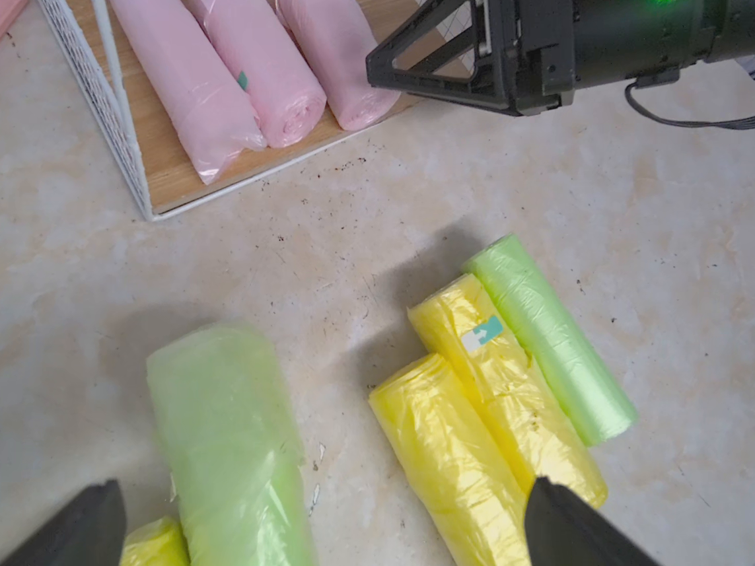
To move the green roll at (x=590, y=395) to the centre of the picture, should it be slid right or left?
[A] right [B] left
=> B
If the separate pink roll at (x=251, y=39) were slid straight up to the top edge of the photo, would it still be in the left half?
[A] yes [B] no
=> A
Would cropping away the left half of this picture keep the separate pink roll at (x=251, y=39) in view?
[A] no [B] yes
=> A
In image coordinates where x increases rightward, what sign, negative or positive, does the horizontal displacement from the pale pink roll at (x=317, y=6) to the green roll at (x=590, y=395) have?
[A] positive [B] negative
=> A
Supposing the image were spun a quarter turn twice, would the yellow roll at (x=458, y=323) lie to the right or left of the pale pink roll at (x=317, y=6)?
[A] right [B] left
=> B
